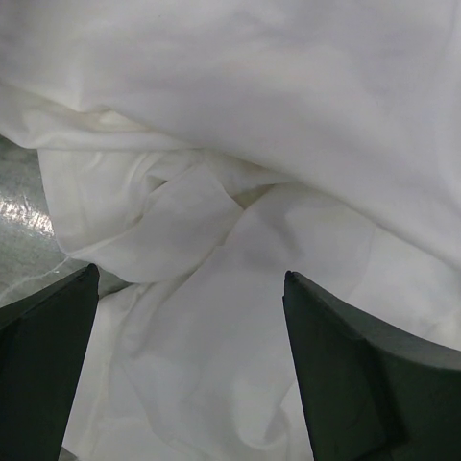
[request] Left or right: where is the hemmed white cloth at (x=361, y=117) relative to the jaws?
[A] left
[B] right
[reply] [B] right
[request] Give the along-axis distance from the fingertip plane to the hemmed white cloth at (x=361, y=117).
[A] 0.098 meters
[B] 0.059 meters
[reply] [A] 0.098 meters
